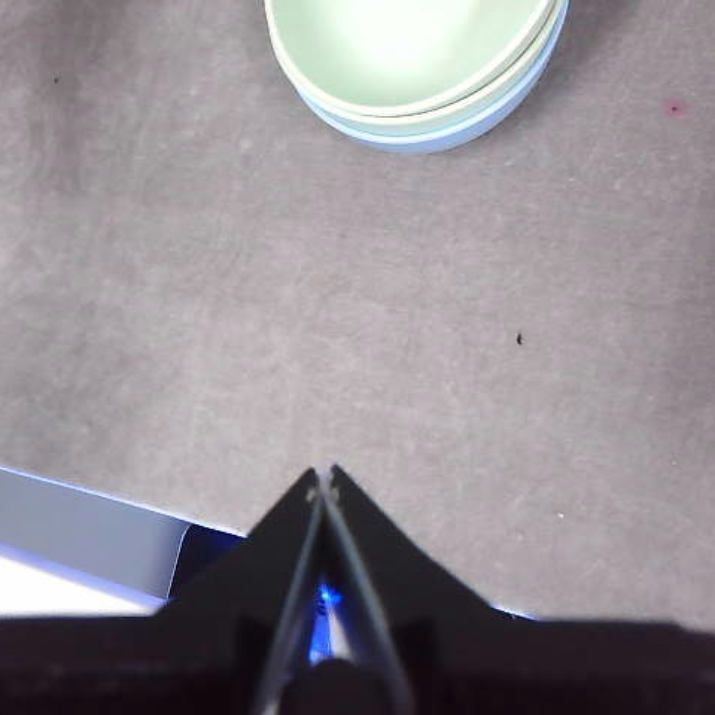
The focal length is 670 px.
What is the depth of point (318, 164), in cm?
38.2
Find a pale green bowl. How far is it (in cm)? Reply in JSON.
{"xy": [370, 58], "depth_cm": 37.0}
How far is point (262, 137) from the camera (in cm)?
39.6
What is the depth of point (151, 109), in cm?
42.2
